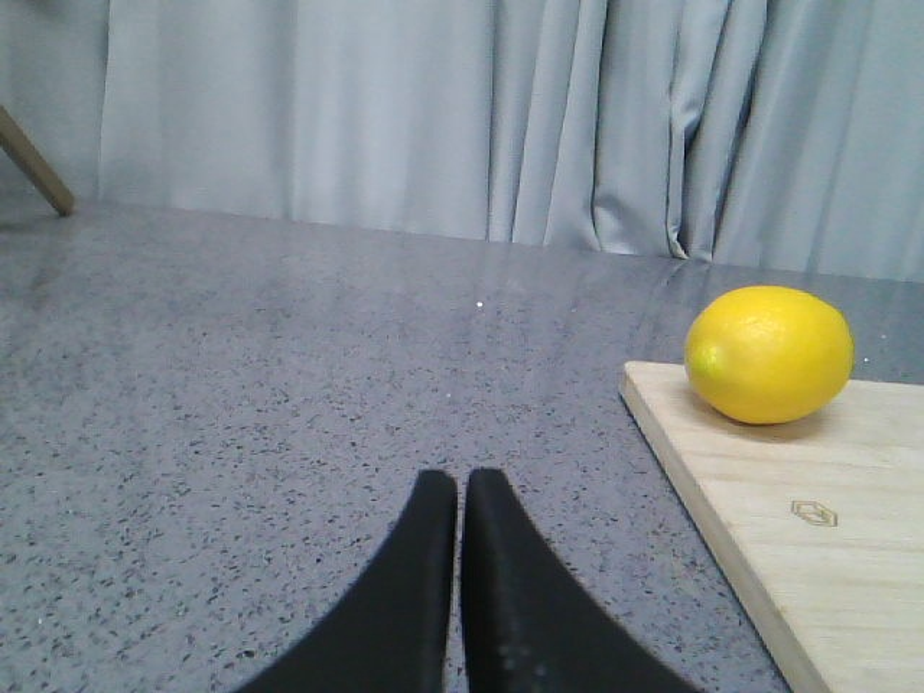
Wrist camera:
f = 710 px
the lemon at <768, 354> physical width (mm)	74
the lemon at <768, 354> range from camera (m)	0.309
